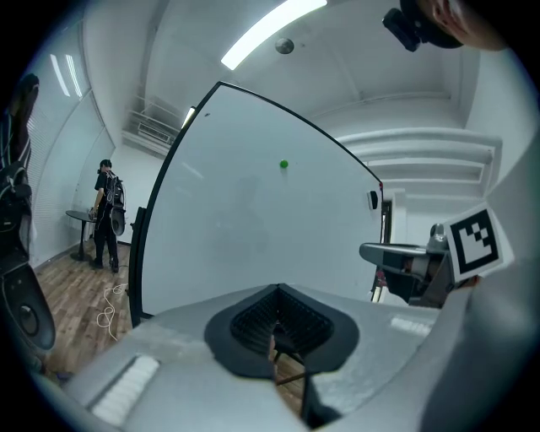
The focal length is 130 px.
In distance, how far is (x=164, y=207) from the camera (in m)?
0.29

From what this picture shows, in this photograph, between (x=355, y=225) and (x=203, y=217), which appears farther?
(x=355, y=225)

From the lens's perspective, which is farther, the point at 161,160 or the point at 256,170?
the point at 161,160

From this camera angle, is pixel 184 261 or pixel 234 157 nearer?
pixel 184 261

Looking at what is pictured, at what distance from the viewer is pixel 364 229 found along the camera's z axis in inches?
25.55

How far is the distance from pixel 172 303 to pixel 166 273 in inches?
3.67

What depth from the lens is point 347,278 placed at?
0.56 meters

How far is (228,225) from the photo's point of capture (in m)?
0.36

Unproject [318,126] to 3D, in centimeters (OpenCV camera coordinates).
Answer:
(71.8, -145.6, 169.5)

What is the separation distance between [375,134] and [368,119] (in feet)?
2.93

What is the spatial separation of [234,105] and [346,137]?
36.54 inches

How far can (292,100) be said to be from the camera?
1.62 metres

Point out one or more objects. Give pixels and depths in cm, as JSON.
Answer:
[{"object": "magnet", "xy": [283, 164], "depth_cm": 45.2}]

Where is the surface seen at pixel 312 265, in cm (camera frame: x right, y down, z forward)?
(15.6, 18.7, 47.3)

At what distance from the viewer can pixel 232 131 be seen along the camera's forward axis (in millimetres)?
383

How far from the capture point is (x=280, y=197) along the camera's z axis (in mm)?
438

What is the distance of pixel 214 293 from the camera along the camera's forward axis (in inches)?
12.85

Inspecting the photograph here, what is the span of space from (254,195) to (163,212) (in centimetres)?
27.5
